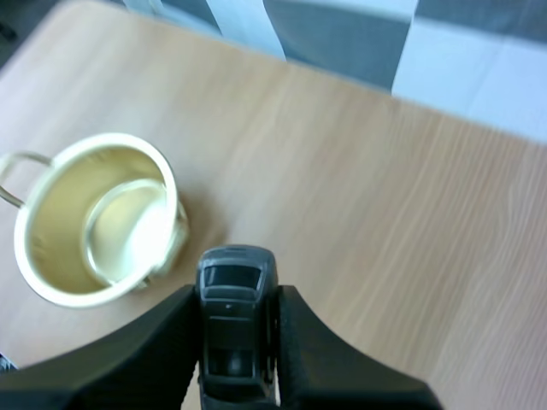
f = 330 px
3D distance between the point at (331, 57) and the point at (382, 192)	0.168 m.
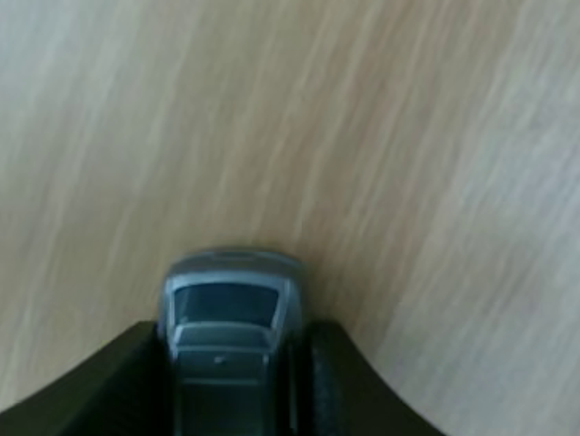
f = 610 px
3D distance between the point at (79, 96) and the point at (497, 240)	0.088 m.
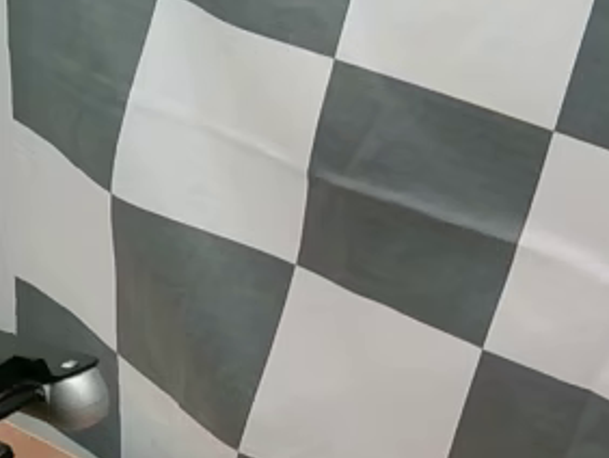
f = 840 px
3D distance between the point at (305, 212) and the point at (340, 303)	0.071 m.
